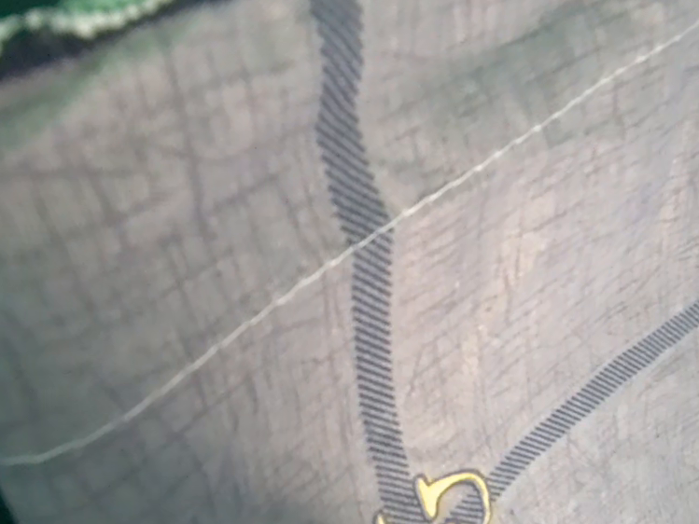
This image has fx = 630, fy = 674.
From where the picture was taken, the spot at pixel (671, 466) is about 17.9 centimetres away.
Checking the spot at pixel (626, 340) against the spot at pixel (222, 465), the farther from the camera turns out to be the spot at pixel (626, 340).
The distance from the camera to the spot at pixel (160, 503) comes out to 8.2 centimetres.
